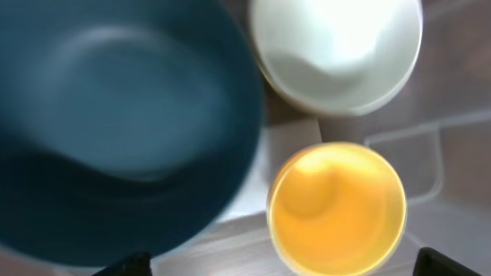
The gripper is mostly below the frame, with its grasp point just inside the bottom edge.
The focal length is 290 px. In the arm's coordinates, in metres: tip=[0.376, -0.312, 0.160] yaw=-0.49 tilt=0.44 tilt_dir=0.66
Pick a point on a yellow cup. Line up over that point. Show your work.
Yellow cup: pixel (338, 201)
Going straight down, the gripper lands at: (240, 189)
Error right in the image ≈ 0.072 m
Error up in the image ≈ -0.003 m
Image right, in the arm's axes = (cos(yaw), sin(yaw)) = (cos(-0.49), sin(-0.49)) = (0.882, -0.471)
Image up, in the arm's axes = (-sin(yaw), cos(yaw)) = (0.471, 0.882)
Move = error right × image right + error up × image up = 0.072 × (0.882, -0.471) + (-0.003) × (0.471, 0.882) = (0.062, -0.037) m
Target = tip + move = (0.376, -0.312) + (0.062, -0.037) = (0.438, -0.349) m
Length of the move = √(0.062² + (-0.037)²) = 0.072 m
Lined up already (within 0.02 m)? 0.072 ≥ 0.02, so no
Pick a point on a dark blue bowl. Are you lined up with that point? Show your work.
Dark blue bowl: pixel (126, 92)
Going straight down, the gripper lands at: (240, 189)
Error right in the image ≈ -0.083 m
Error up in the image ≈ 0.075 m
Image right, in the arm's axes = (cos(yaw), sin(yaw)) = (cos(-0.49), sin(-0.49)) = (0.882, -0.471)
Image up, in the arm's axes = (-sin(yaw), cos(yaw)) = (0.471, 0.882)
Move = error right × image right + error up × image up = -0.083 × (0.882, -0.471) + 0.075 × (0.471, 0.882) = (-0.038, 0.105) m
Target = tip + move = (0.376, -0.312) + (-0.038, 0.105) = (0.338, -0.207) m
Length of the move = √((-0.038)² + 0.105²) = 0.112 m
Lined up (within 0.02 m)? 0.112 ≥ 0.02, so no
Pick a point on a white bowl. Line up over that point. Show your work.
White bowl: pixel (338, 46)
Going straight down, the gripper lands at: (240, 189)
Error right in the image ≈ 0.077 m
Error up in the image ≈ 0.121 m
Image right, in the arm's axes = (cos(yaw), sin(yaw)) = (cos(-0.49), sin(-0.49)) = (0.882, -0.471)
Image up, in the arm's axes = (-sin(yaw), cos(yaw)) = (0.471, 0.882)
Move = error right × image right + error up × image up = 0.077 × (0.882, -0.471) + 0.121 × (0.471, 0.882) = (0.125, 0.070) m
Target = tip + move = (0.376, -0.312) + (0.125, 0.070) = (0.501, -0.242) m
Length of the move = √(0.125² + 0.070²) = 0.143 m
Lined up already (within 0.02 m)? 0.143 ≥ 0.02, so no
